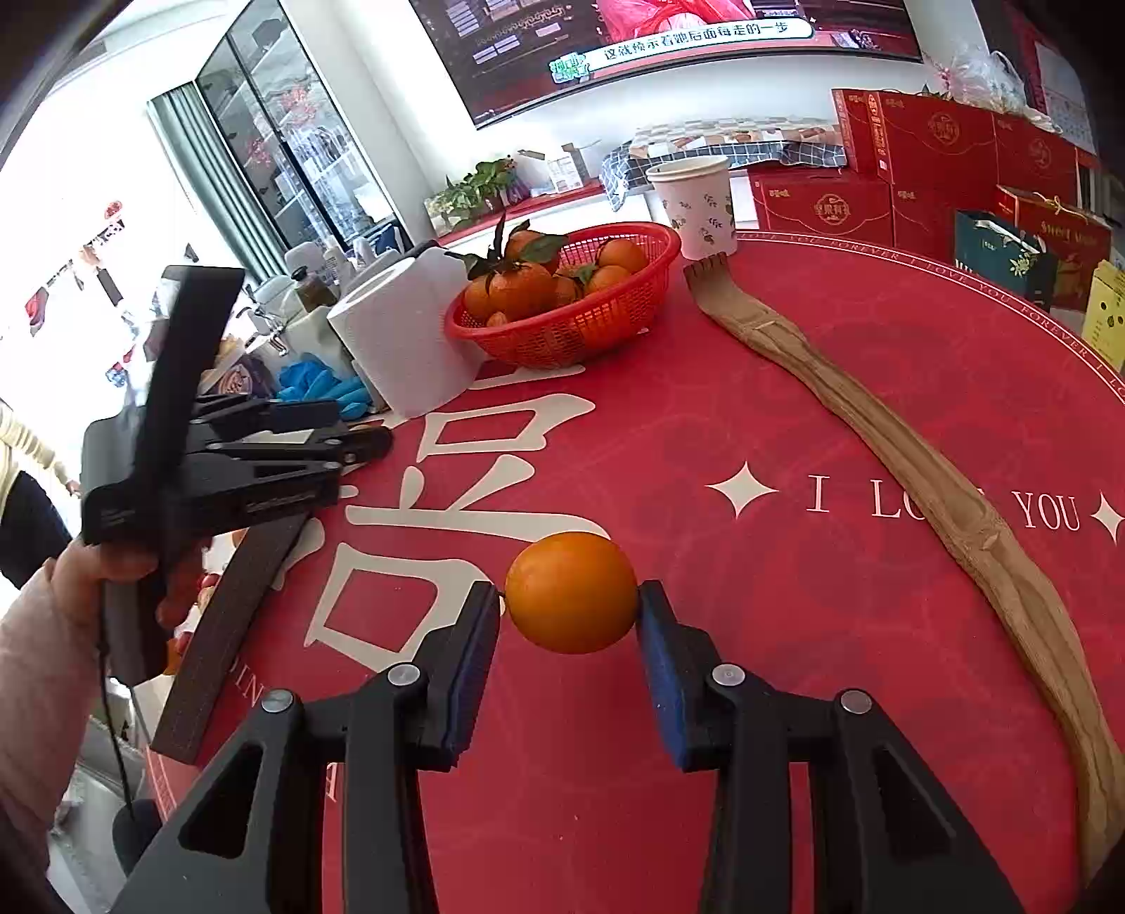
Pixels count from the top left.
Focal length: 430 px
When pixel columns are numbered from the right, which object has the smaller column index, the orange located at column 571, row 585 or the long bamboo back scratcher located at column 740, row 316?
Answer:
the long bamboo back scratcher
Does reaching the orange located at column 571, row 585 with the camera take a longer move than reaching the long bamboo back scratcher located at column 740, row 316?
Answer:
no
Were the orange located at column 571, row 585 and the long bamboo back scratcher located at column 740, row 316 swapped, would the camera then see the orange located at column 571, row 585 to the right or left of the long bamboo back scratcher located at column 740, row 316?
Answer:
right
